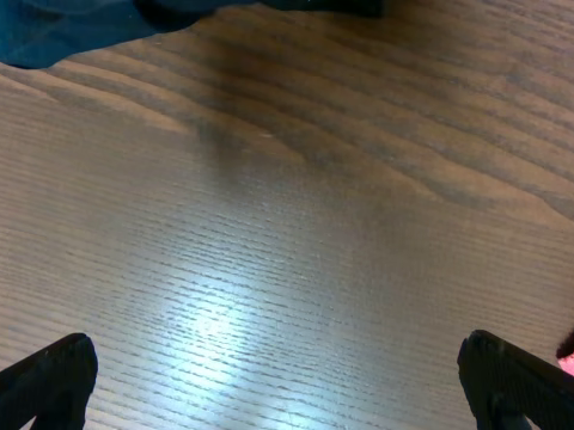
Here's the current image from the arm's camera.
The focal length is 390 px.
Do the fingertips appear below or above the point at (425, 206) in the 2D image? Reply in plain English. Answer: The fingertips appear below the point at (425, 206) in the 2D image.
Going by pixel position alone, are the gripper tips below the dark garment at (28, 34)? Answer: Yes.
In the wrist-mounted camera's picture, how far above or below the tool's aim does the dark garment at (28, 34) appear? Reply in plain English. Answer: Jog 7.1 centimeters up.
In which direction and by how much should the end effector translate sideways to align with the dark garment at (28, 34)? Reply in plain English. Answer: 7.0 centimeters to the left, roughly.
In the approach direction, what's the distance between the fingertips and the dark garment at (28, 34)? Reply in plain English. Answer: About 4.8 centimeters along the axis.
